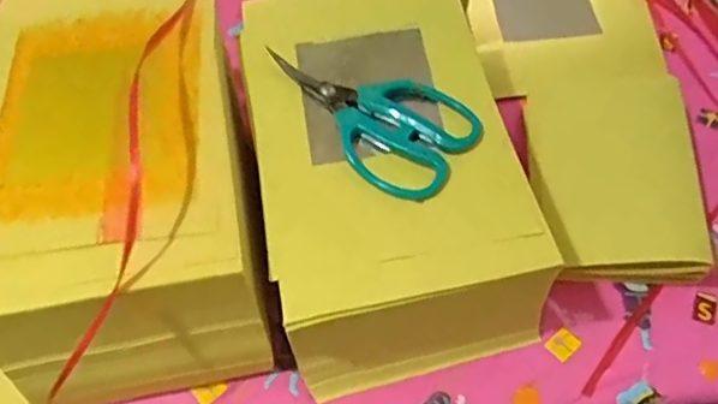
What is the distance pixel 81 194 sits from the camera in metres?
0.394

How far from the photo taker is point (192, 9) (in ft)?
1.557

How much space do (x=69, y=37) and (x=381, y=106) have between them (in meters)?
0.221

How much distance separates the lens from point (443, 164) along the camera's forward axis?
1.382ft

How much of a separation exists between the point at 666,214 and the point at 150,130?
0.363 m

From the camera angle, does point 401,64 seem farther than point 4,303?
Yes

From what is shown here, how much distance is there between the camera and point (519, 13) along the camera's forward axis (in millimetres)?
664

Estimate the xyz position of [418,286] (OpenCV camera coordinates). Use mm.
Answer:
(34, 48, 380)

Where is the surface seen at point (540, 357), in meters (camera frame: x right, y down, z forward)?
(0.126, 0.108, 0.467)

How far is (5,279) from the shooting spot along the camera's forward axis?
0.368 meters

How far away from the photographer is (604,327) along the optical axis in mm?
471

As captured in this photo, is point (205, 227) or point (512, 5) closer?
point (205, 227)

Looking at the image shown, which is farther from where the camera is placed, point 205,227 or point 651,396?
point 651,396

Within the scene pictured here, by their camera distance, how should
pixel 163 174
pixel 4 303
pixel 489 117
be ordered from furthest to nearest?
pixel 489 117, pixel 163 174, pixel 4 303

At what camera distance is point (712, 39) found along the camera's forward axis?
596mm

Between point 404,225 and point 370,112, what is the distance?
8.6cm

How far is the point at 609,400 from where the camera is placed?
449 mm

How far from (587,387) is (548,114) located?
0.703ft

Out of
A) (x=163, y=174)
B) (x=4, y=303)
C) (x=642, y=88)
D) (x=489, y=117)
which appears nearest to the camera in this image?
(x=4, y=303)

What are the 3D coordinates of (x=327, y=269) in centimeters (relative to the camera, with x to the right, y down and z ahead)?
(-1.9, 4.0, 39.3)

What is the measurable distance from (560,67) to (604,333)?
0.713 feet

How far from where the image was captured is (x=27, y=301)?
0.361m

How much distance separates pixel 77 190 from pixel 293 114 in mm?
143
